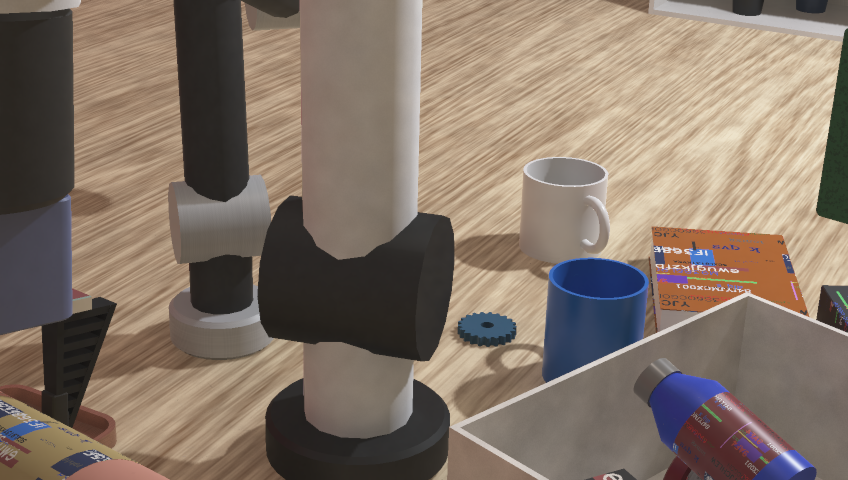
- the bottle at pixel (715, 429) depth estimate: 0.819 metres
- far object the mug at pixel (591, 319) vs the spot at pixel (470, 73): The spot at pixel (470, 73)
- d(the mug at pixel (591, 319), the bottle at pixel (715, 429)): 0.261 metres
